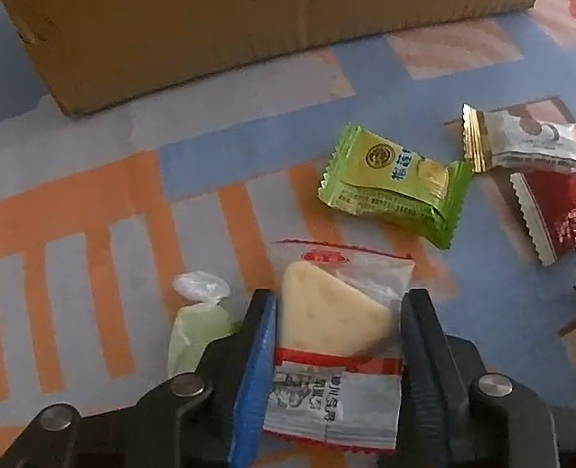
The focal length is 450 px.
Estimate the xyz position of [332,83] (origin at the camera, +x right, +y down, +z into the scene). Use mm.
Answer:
(17, -58, 166)

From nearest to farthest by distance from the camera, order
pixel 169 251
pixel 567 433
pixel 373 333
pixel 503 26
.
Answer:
pixel 567 433
pixel 373 333
pixel 169 251
pixel 503 26

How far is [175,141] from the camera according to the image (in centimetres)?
15.7

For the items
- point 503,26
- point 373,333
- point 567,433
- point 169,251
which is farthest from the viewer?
point 503,26

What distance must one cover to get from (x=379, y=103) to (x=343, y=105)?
0.014 meters

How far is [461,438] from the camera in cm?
6.9

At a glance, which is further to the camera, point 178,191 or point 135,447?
point 178,191

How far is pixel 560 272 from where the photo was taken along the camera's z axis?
0.425 feet

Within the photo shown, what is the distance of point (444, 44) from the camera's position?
6.88 inches

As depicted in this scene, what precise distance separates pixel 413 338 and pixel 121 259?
9.3cm

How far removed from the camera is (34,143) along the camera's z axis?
0.161 meters

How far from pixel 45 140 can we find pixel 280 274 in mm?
113

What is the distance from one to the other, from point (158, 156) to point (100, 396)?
8.4 cm

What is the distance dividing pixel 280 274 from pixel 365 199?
0.035 meters

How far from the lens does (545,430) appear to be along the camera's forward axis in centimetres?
6.2

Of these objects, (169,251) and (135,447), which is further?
(169,251)

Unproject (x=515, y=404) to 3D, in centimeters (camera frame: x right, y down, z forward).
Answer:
(4.0, 3.2, 7.0)

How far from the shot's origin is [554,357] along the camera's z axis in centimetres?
11.8

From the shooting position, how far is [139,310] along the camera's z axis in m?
0.132

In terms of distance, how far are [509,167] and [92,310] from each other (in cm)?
14.8

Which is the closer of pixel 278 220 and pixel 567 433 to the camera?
pixel 567 433

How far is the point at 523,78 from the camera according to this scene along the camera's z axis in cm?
16.6

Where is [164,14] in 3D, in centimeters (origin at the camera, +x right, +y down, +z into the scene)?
(-4.3, -7.1, 13.2)
